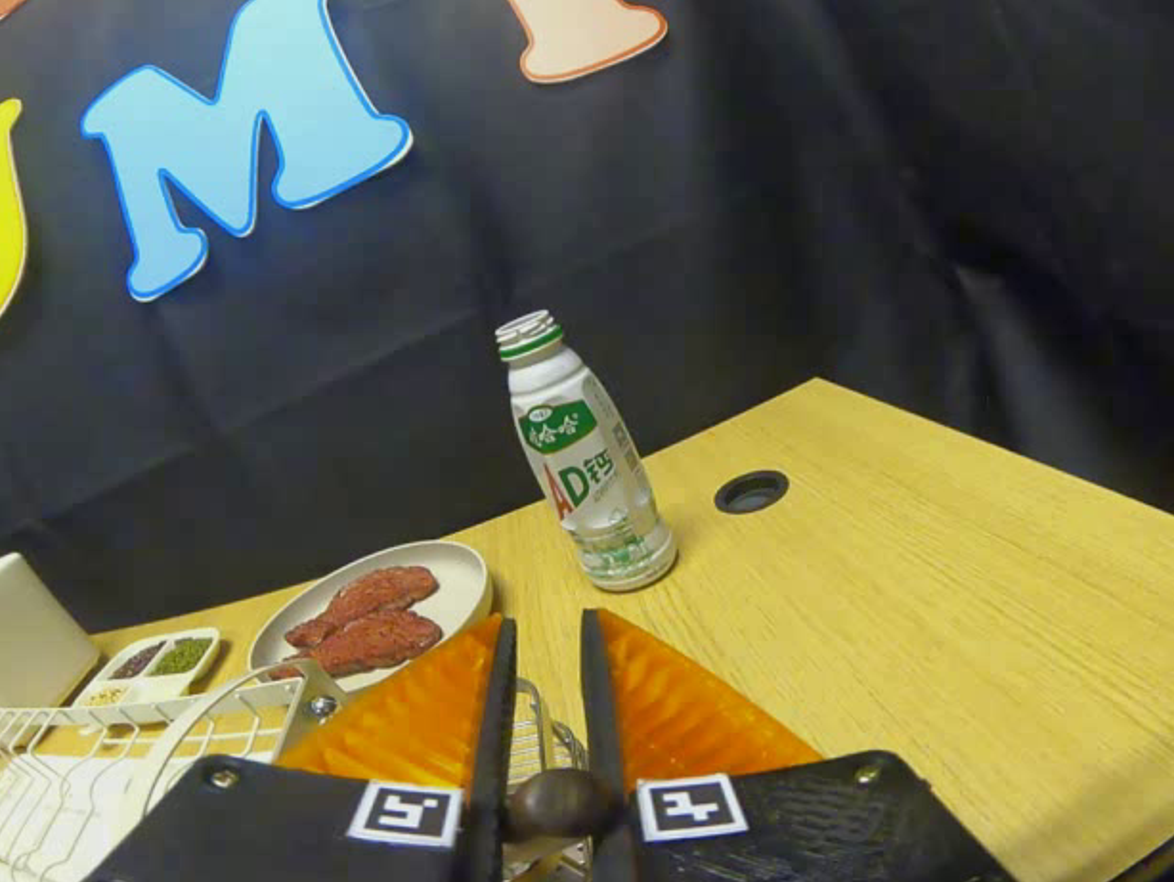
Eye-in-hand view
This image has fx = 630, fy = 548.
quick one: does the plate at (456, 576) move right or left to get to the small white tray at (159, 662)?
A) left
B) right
A
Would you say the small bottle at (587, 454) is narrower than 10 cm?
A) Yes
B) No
A
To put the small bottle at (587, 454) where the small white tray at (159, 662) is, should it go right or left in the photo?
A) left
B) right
A
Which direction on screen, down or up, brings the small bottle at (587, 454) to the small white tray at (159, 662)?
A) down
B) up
A
